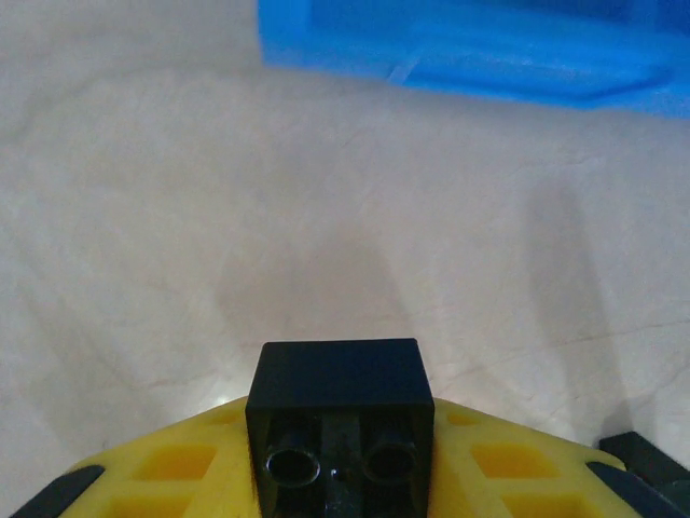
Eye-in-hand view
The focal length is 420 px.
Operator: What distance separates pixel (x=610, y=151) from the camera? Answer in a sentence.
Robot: Pixel (x=610, y=151) sits 17.6 centimetres from the camera.
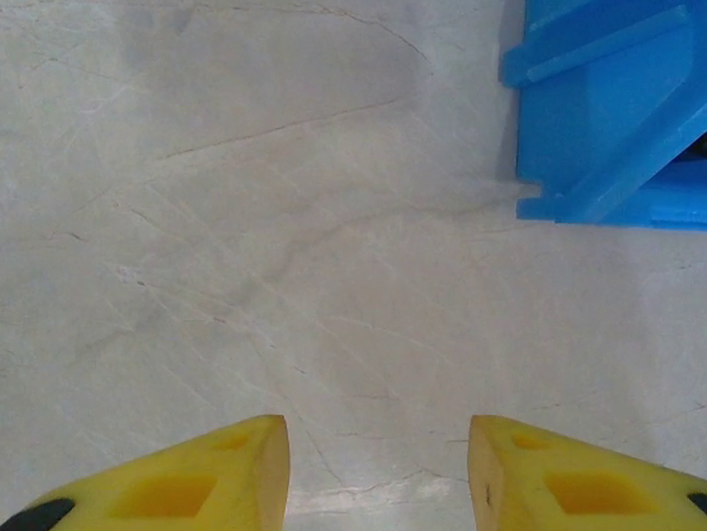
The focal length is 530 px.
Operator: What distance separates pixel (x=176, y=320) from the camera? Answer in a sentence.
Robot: Pixel (x=176, y=320) sits 20.4 centimetres from the camera.
